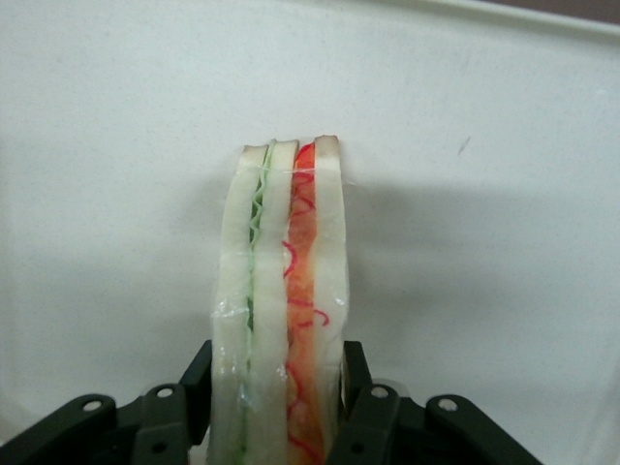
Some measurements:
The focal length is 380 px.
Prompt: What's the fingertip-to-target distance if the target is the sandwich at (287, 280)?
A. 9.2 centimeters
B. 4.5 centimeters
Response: B

